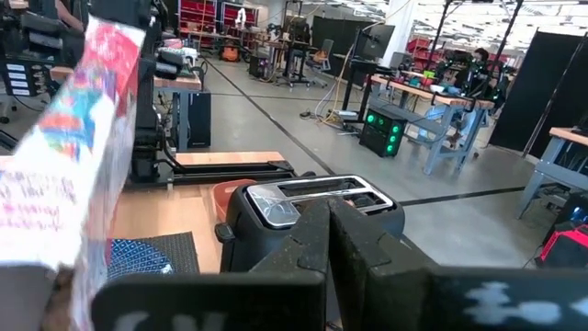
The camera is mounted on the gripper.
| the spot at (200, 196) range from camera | 0.69 m |
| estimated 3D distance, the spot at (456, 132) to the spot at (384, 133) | 0.87 m |
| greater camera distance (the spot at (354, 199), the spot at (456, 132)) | the spot at (456, 132) |
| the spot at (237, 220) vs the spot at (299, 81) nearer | the spot at (237, 220) |
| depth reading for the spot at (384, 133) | 3.46 m |
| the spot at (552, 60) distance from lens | 3.56 m |
